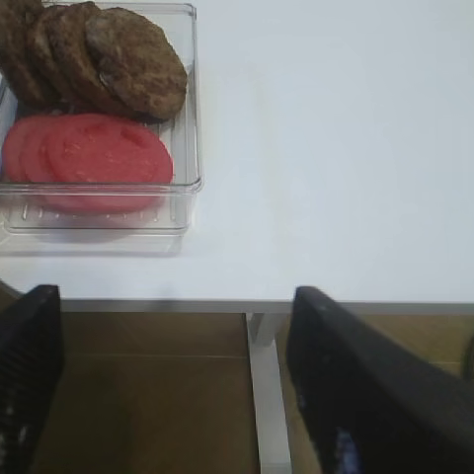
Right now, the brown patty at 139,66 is 11 inches from the gripper tips.
